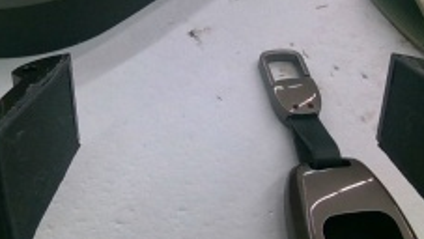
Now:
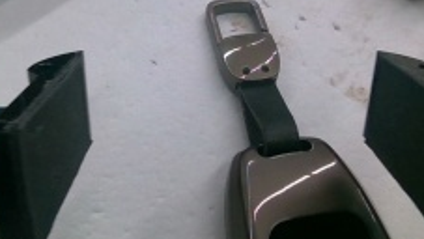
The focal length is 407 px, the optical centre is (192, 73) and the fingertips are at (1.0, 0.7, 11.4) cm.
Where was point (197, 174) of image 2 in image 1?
[258, 185]
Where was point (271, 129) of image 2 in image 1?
[319, 150]
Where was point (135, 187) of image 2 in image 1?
[210, 193]
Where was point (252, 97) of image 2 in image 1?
[301, 127]
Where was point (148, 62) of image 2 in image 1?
[214, 98]
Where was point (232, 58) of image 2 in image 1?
[283, 95]
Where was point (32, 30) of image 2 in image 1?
[121, 69]
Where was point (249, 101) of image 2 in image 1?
[299, 130]
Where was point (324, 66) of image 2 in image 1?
[355, 106]
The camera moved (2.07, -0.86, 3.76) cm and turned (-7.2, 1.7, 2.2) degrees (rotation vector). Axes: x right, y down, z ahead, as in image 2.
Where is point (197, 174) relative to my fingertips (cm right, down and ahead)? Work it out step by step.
Match in image 1: (258, 185)
Lens distortion: small
Without the rotation = (258, 185) rotated by (7.2, -1.7, -2.2) degrees = (247, 129)
Shift in x = 247 - 197 = 50 px
Pixels from centre = 247 - 192 = 55 px
Depth = (focal length · move right - pixels from centre · move ahead) / shift = (407 · 2.07 - 55 · 3.76) / 50 = (842.49 - 206.8) / 50 = 635.69 / 50 = 12.7 cm
Right of the camera = (x - centre x) · depth / focal length = (197 - 192) · 12.7 / 407 = 0.2 cm
Down from the camera = (y - centre y) · depth / focal length = (174 - 73) · 12.7 / 407 = 3.2 cm
Offset = (right, down, depth) - fingertips = (0.2, 3.2, 12.7) - (1.0, 0.7, 11.4) = (-0.8, 2.5, 1.3) cm
Between the fingers? no
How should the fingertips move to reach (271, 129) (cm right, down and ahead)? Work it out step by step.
Match in image 1: (319, 150)
Lens distortion: small
Without the rotation = (319, 150) rotated by (7.2, -1.7, -2.2) degrees = (306, 93)
Shift in y = 93 - 129 = -36 px
Pixels from centre = 93 - 73 = 20 px
Depth = (focal length · move down - pixels from centre · move ahead) / shift = (407 · (-0.86) - 20 · 3.76) / (-36) = (-350.02 - 75.2) / (-36) = -425.22 / (-36) = 11.8 cm
Right of the camera = (x - centre x) · depth / focal length = (271 - 192) · 11.8 / 407 = 2.3 cm
Down from the camera = (y - centre y) · depth / focal length = (129 - 73) · 11.8 / 407 = 1.6 cm
Offset = (right, down, depth) - fingertips = (2.3, 1.6, 11.8) - (1.0, 0.7, 11.4) = (1.3, 0.9, 0.4) cm
Between the fingers? yes
